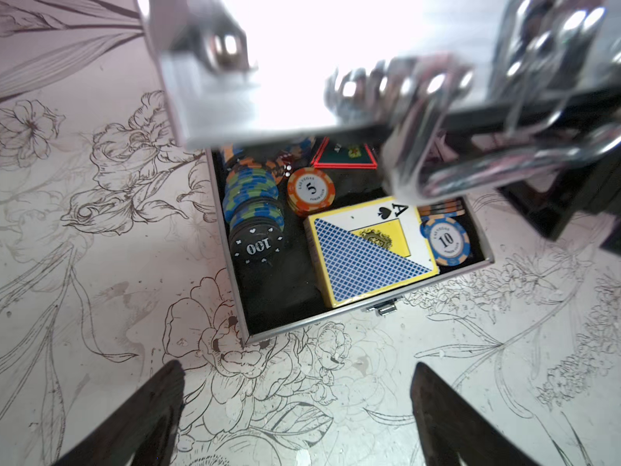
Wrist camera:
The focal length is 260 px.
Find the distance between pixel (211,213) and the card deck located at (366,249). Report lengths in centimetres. Going straight from pixel (211,213) to the card deck located at (366,249) covers 13.1 cm.
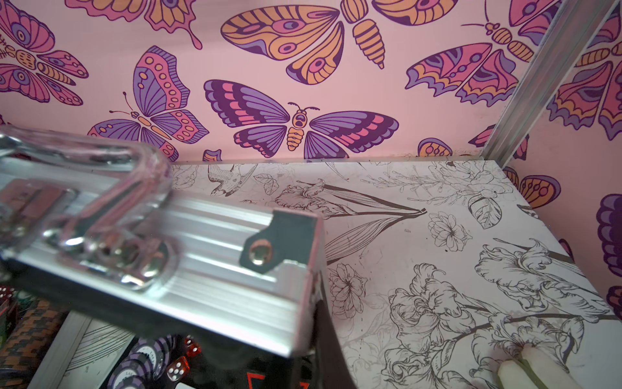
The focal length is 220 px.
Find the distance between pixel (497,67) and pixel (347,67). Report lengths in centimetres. Going straight from pixel (497,67) to pixel (347,67) covers 24.9 cm.
